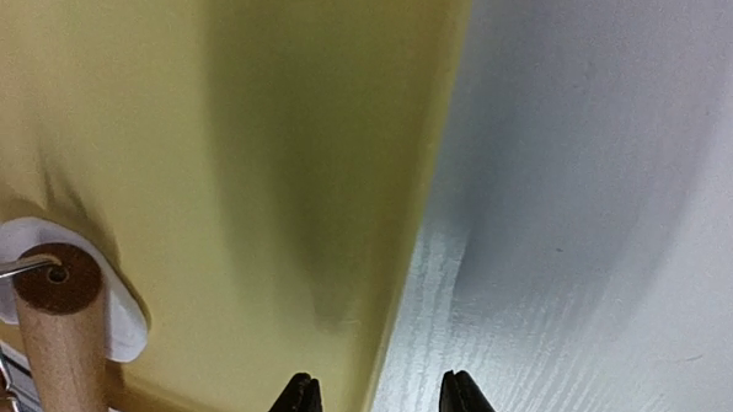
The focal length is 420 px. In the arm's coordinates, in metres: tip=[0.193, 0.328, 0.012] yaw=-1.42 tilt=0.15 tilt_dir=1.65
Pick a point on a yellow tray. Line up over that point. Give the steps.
Yellow tray: pixel (230, 52)
Spot straight below the gripper: (402, 338)
Error right in the image ≈ -0.035 m
Error up in the image ≈ 0.075 m
Image right, in the arm's axes = (cos(yaw), sin(yaw)) = (cos(-1.42), sin(-1.42)) = (0.150, -0.989)
Image up, in the arm's axes = (-sin(yaw), cos(yaw)) = (0.989, 0.150)
Move = error right × image right + error up × image up = -0.035 × (0.150, -0.989) + 0.075 × (0.989, 0.150) = (0.069, 0.046) m
Goal = tip + move = (0.193, 0.328) + (0.069, 0.046) = (0.262, 0.374) m
Length of the move = √(0.069² + 0.046²) = 0.083 m
Lined up to begin with (within 0.02 m)? 0.083 ≥ 0.02, so no
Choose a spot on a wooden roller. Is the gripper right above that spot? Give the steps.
Wooden roller: pixel (62, 300)
Spot straight below the gripper: (402, 338)
Error right in the image ≈ -0.093 m
Error up in the image ≈ 0.016 m
Image right, in the arm's axes = (cos(yaw), sin(yaw)) = (cos(-1.42), sin(-1.42)) = (0.150, -0.989)
Image up, in the arm's axes = (-sin(yaw), cos(yaw)) = (0.989, 0.150)
Move = error right × image right + error up × image up = -0.093 × (0.150, -0.989) + 0.016 × (0.989, 0.150) = (0.002, 0.094) m
Goal = tip + move = (0.193, 0.328) + (0.002, 0.094) = (0.195, 0.422) m
Length of the move = √(0.002² + 0.094²) = 0.094 m
Lined up (within 0.02 m)? 0.094 ≥ 0.02, so no
